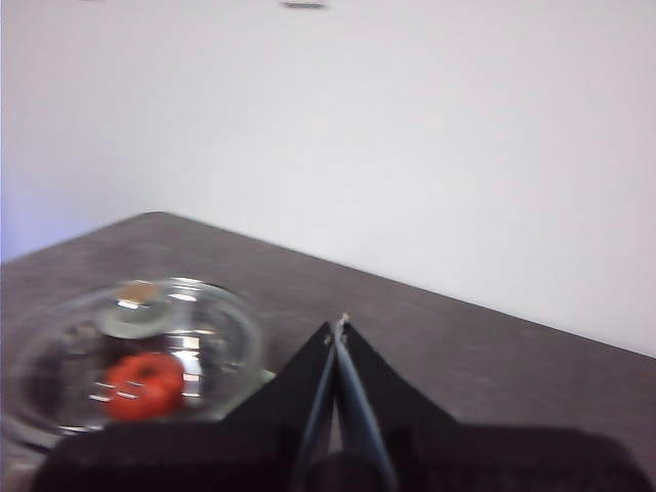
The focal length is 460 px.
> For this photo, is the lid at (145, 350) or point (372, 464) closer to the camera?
point (372, 464)
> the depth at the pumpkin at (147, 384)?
about 45.0cm
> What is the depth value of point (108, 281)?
about 81.7cm
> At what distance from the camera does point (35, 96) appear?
about 116.1cm
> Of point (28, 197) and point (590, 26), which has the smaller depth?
point (590, 26)
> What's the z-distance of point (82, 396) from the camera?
about 50.8cm
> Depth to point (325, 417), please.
about 10.9cm
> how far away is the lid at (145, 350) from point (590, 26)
about 67.8cm
